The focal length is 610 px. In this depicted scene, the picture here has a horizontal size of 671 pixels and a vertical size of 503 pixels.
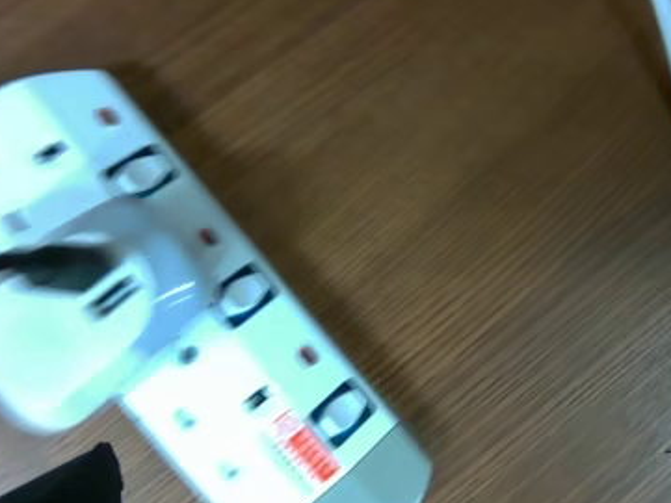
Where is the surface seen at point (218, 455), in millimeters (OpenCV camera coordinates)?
(-39, 70, 212)

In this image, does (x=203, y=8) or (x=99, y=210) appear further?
(x=203, y=8)

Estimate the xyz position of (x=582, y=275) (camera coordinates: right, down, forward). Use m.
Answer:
(0.102, 0.010, 0.238)

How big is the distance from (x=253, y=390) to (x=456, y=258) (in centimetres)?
9.3

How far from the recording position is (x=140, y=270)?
7.19 inches

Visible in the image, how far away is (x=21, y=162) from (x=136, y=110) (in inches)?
1.63

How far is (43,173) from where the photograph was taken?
0.713ft

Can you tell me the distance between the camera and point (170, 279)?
0.609 feet

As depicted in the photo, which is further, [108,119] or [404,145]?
[404,145]

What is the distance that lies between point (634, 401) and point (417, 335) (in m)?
0.095

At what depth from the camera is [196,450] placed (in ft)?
0.697

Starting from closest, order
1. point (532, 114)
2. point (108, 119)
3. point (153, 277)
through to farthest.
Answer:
point (153, 277) < point (108, 119) < point (532, 114)

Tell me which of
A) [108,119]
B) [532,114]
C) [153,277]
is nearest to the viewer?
[153,277]

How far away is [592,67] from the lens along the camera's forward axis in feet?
0.802

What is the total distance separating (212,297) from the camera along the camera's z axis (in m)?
0.212

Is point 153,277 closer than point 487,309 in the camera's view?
Yes

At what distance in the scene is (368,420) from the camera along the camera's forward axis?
0.215m

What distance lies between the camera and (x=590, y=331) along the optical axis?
236 mm

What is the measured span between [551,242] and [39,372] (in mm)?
185

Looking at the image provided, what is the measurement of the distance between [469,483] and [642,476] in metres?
0.073

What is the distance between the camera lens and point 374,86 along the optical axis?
0.246 metres

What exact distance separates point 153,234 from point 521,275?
140 mm

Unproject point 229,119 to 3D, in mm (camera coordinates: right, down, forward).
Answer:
(-41, -52, 246)
